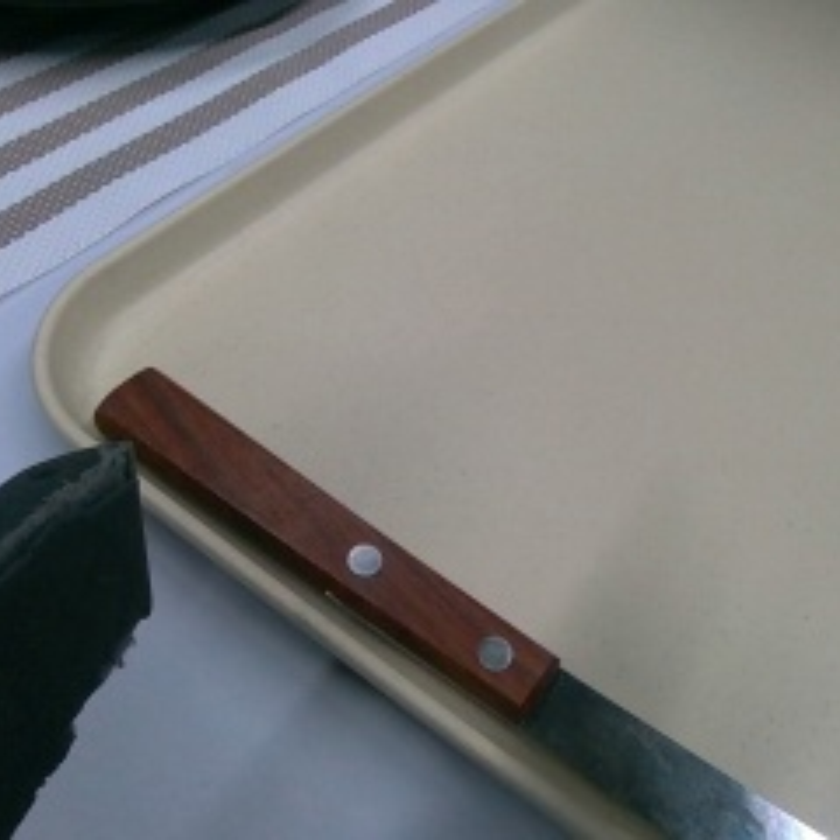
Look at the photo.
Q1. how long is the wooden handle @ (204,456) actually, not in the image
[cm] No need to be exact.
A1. ~10 cm.

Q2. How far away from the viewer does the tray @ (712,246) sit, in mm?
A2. ~214 mm.

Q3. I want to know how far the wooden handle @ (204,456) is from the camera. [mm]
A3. ~143 mm.

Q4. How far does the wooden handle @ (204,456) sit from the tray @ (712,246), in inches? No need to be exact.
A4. ~6 in.

